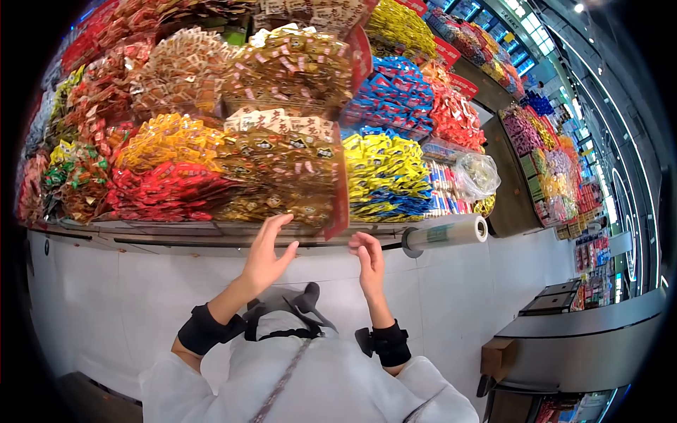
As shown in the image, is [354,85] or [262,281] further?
[354,85]

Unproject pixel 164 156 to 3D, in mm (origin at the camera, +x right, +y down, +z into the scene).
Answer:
(-367, -121, 317)

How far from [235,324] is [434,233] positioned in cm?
50.2

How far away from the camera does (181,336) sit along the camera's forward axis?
25.1 centimetres

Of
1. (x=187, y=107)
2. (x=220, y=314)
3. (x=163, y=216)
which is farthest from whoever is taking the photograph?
(x=187, y=107)

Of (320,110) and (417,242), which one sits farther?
(417,242)

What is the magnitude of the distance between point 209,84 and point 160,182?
231 millimetres

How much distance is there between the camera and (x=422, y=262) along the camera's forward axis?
158.6 centimetres

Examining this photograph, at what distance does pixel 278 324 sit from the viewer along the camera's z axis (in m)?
0.45

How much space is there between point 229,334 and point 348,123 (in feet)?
1.87

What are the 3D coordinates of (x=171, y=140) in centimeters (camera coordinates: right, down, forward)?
(-36.3, -16.0, 32.7)

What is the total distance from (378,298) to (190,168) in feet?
1.46

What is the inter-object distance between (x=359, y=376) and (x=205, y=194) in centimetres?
43.6

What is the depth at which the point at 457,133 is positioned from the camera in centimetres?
60.5

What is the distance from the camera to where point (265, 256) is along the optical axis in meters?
0.31

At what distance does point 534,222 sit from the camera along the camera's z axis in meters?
1.61

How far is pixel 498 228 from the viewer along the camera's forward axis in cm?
198.9

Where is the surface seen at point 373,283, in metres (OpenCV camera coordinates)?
(0.051, 0.121, 0.375)

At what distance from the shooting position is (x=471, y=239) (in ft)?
1.39

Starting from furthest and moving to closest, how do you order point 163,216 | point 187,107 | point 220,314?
1. point 187,107
2. point 163,216
3. point 220,314

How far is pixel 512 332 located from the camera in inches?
64.76

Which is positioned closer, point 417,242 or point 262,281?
point 262,281

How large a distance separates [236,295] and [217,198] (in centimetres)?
21.7
